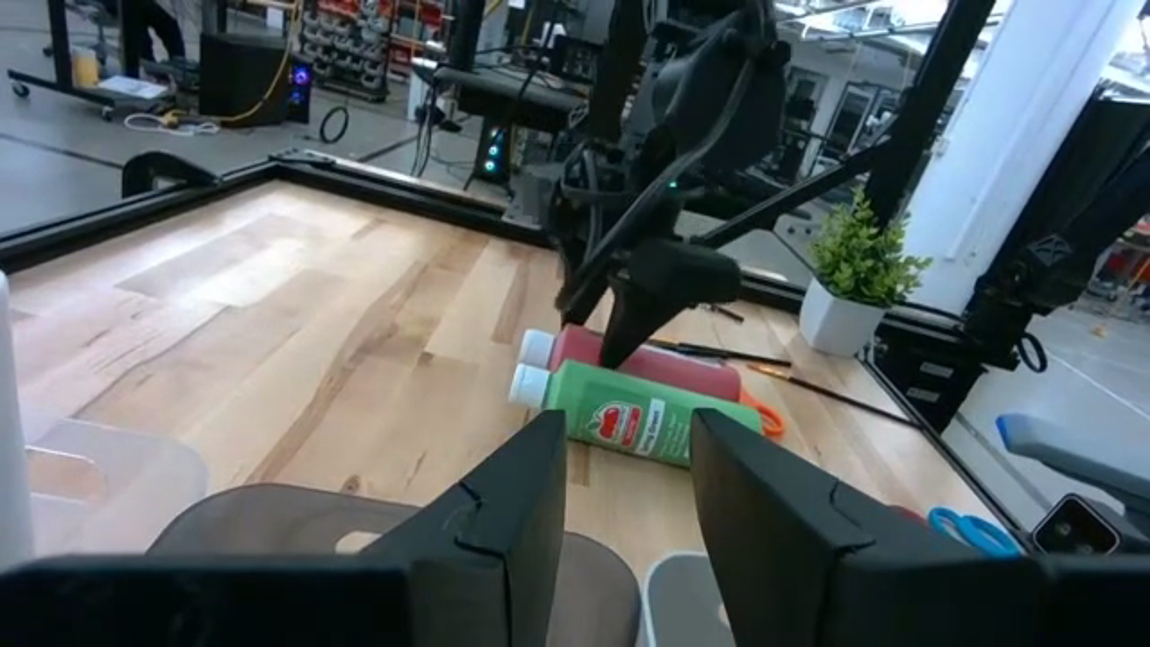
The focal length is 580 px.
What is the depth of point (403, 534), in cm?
6.2
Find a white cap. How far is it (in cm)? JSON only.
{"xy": [529, 383], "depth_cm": 37.4}
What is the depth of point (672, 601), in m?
0.21
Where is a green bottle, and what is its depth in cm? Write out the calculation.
Pixel: (629, 412)
Endpoints: (624, 452), (642, 380)
Span in the image = sqrt((642 - 624)^2 + (452 - 380)^2) = 74 px
Real span ≈ 4.8 cm
Depth = focal length * real span / span in the image = 580 * 4.8 / 74 = 37.6 cm
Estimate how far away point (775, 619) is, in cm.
7.3
